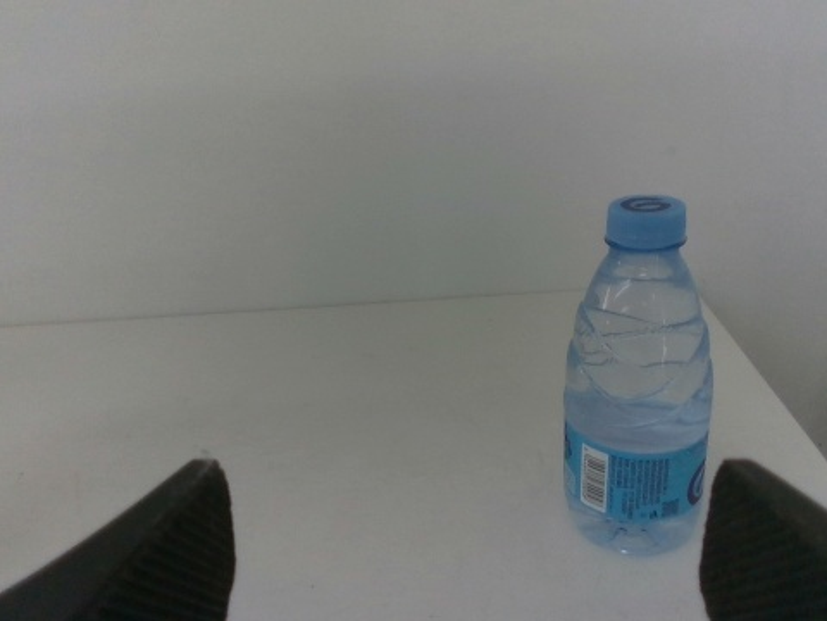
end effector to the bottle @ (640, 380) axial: 20.4 centimetres
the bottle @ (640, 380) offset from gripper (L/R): right by 8.4 centimetres
